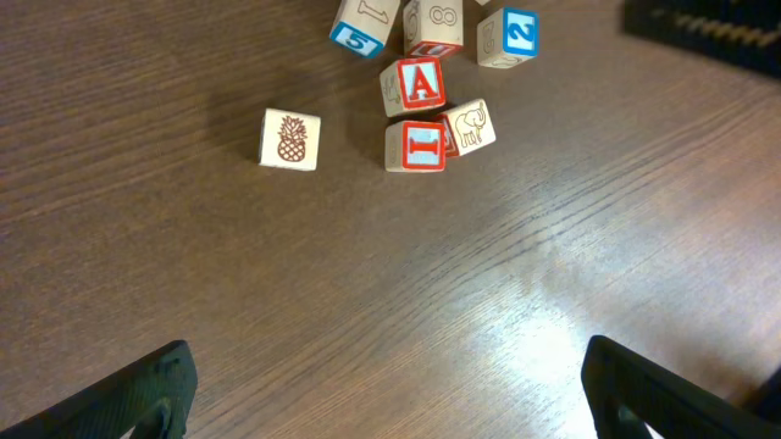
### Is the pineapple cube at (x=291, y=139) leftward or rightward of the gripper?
left

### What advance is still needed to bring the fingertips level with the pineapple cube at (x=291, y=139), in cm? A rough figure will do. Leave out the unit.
15

